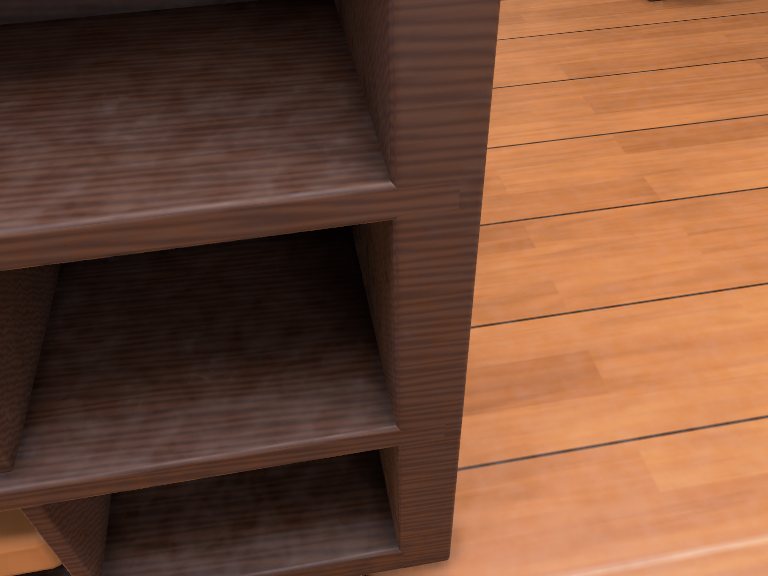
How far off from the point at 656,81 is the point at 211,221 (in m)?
2.407

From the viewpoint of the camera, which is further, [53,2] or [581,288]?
[581,288]

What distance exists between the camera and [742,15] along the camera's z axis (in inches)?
120.30

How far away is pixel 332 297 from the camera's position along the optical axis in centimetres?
120.6

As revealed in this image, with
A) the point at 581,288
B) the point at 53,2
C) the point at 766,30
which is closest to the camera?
the point at 53,2

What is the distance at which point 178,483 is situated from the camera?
1394mm

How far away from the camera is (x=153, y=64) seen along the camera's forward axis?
91.2 centimetres

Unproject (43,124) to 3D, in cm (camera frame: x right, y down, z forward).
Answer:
(-39.4, -18.9, 81.1)

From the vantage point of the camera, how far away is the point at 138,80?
88.2cm

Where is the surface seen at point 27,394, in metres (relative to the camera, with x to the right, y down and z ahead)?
(-0.536, 0.160, 1.055)

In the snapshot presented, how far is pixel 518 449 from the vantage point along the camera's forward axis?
4.997 feet

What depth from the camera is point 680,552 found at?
1351 mm

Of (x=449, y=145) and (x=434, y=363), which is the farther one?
(x=434, y=363)

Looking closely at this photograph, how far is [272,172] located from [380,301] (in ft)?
1.019

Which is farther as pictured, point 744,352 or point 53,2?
point 744,352

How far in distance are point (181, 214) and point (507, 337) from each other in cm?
119.5

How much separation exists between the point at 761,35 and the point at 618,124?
100.2 cm

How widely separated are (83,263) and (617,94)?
2044mm

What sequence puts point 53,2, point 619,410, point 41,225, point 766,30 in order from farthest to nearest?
point 766,30
point 619,410
point 53,2
point 41,225

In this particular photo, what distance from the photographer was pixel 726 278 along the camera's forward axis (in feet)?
6.191

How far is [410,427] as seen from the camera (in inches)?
39.95

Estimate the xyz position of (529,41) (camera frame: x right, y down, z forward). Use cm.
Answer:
(60.7, -102.8, 292.6)

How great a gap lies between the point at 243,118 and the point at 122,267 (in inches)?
22.92
